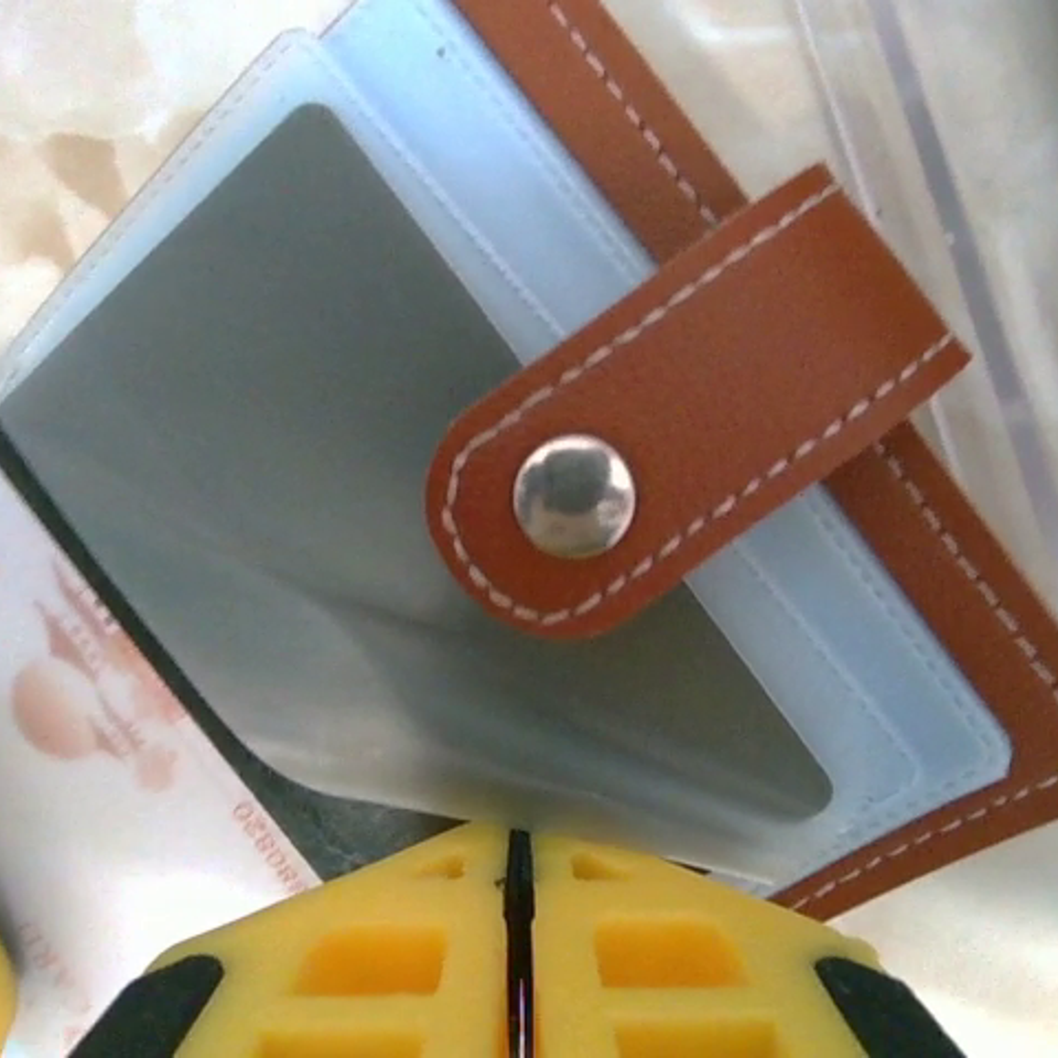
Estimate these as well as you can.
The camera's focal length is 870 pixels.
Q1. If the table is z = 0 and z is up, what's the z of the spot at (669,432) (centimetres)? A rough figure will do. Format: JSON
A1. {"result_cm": 3}

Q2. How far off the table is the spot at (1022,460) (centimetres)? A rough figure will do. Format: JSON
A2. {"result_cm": 0}

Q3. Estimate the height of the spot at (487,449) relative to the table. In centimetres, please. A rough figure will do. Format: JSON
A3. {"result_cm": 3}

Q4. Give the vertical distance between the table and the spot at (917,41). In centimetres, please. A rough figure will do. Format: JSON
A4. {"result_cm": 0}

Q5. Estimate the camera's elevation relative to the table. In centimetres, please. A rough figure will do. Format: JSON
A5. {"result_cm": 10}

